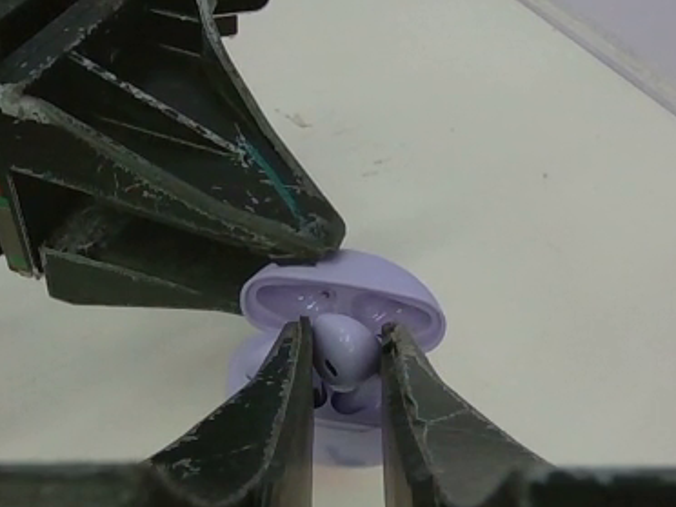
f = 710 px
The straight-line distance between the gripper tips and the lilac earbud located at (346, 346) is 6 millimeters.
